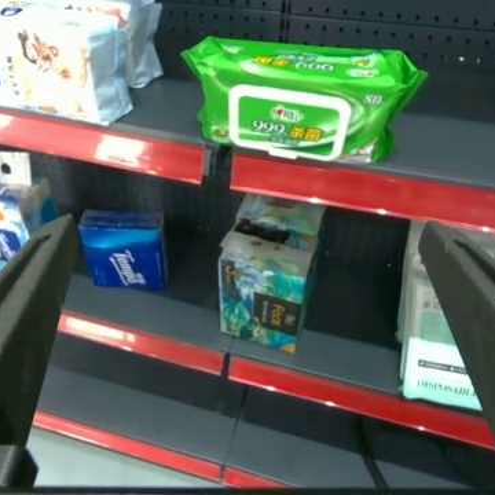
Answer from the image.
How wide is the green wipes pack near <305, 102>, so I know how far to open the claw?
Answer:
Approx. 10.7 cm
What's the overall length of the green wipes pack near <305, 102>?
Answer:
Approx. 18.5 cm
